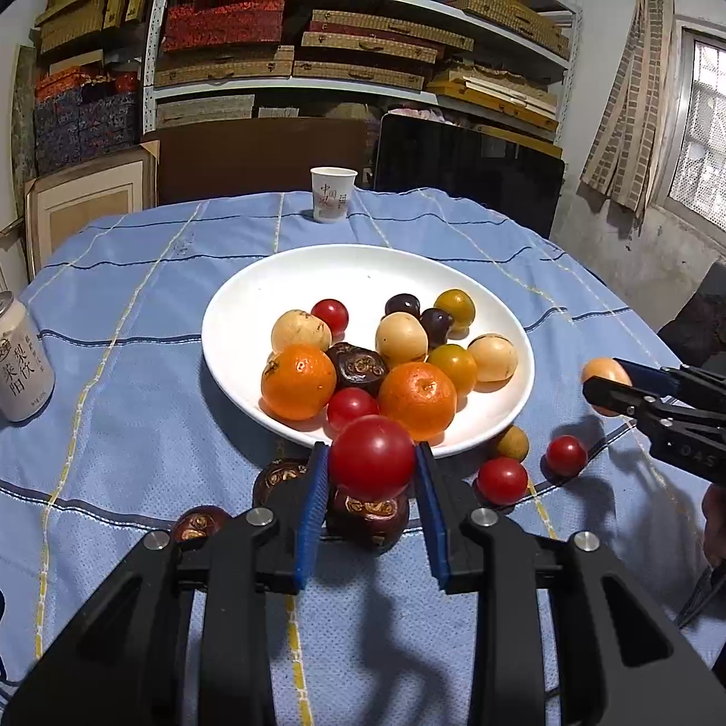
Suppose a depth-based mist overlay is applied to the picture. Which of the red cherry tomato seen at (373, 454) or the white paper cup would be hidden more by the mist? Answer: The white paper cup.
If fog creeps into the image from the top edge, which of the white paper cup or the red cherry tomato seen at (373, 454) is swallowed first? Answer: The white paper cup.
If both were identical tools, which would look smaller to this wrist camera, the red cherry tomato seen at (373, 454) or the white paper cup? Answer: The white paper cup.
